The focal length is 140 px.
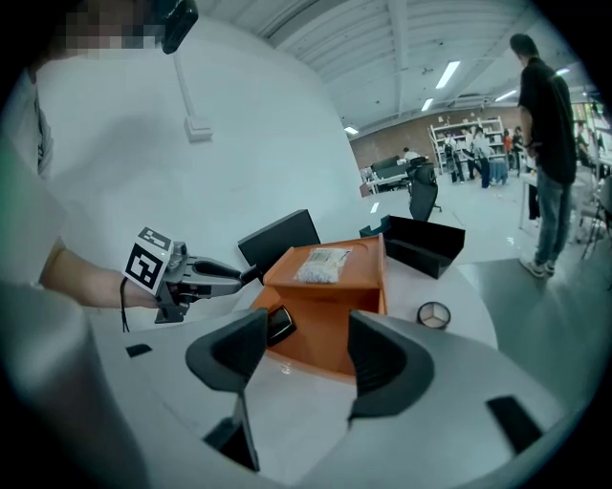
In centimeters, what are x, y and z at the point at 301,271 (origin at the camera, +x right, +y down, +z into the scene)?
(-0.8, 5.2, 24.7)

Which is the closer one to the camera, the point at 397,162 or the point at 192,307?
the point at 192,307

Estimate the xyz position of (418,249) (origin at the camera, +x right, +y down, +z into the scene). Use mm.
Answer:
(291, 20, 321)

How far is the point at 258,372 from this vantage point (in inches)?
7.26

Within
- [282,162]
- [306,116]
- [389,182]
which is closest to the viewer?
[282,162]

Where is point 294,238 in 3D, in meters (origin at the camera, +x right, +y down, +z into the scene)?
(-0.040, -0.012, 0.455)

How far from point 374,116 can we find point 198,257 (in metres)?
5.302

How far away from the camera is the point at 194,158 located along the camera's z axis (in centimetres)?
37.7

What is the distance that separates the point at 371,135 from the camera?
12.595 ft

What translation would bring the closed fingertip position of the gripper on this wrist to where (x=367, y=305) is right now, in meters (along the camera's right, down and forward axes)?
(0.111, 0.055, 0.117)

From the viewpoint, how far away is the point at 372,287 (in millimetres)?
190

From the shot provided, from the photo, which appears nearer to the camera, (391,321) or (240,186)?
(391,321)

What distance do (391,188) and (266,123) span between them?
387.3cm

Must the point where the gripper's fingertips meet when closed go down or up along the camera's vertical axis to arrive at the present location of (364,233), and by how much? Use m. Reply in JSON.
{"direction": "up", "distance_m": 0.077}

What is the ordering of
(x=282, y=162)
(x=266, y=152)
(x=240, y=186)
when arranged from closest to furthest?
(x=240, y=186) → (x=266, y=152) → (x=282, y=162)

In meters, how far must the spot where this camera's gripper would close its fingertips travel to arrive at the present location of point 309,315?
0.180

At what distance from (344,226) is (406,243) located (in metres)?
0.284

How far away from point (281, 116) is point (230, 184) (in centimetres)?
62.6

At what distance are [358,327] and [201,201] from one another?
529mm

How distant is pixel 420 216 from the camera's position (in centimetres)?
115.0

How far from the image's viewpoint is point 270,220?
0.623 metres

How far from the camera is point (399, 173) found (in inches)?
114.64

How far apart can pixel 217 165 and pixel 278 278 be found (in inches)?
18.46

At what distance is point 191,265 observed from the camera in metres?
0.217

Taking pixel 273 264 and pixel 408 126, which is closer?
pixel 273 264

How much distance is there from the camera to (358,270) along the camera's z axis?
0.229 m

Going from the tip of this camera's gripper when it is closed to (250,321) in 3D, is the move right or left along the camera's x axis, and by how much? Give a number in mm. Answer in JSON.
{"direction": "left", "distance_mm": 25}
